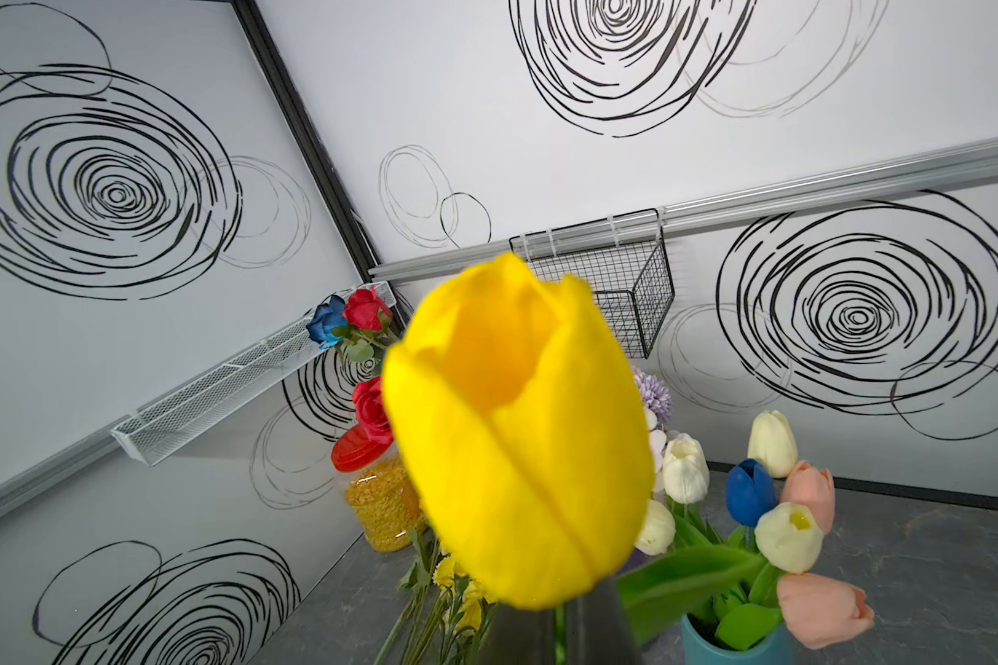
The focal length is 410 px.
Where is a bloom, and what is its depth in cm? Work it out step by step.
Pixel: (826, 609)
Edge pixels: (784, 617), (864, 594)
Span in pixels = sqrt((864 - 784)^2 + (617 - 594)^2) = 83 px
Physical span ≈ 4.6 cm
Distance = focal length * physical span / span in pixels = 410 * 4.6 / 83 = 22.7 cm
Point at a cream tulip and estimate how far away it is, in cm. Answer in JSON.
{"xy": [773, 440], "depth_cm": 29.8}
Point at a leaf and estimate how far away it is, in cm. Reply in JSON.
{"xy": [662, 589], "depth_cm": 9.6}
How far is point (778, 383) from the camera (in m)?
0.631
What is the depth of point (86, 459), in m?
0.557
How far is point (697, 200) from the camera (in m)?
0.557
